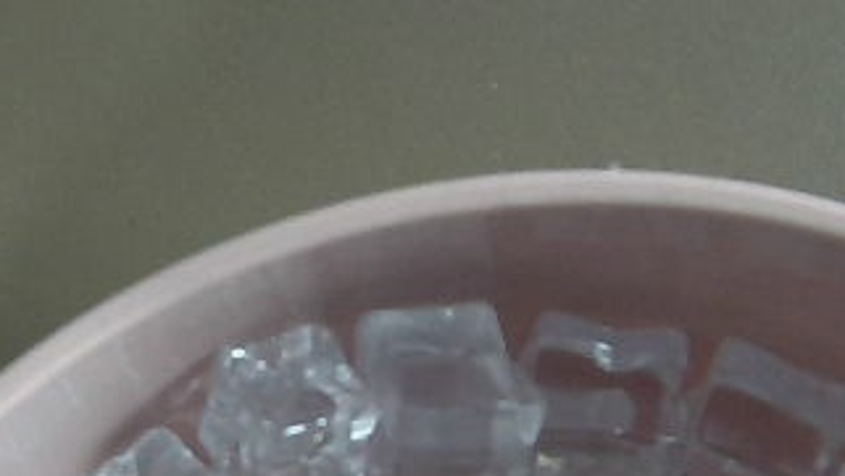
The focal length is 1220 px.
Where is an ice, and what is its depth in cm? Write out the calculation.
Pixel: (772, 427)
Edge pixels: (697, 399), (839, 462)
Apparent size = √((839 - 697)² + (462 - 399)²) = 155 px
True size ≈ 2.3 cm
Distance from the camera = focal length × true size / apparent size = 1220 × 2.3 / 155 = 18.1 cm
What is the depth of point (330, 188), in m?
0.22
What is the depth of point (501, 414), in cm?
17.4
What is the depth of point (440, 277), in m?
0.16
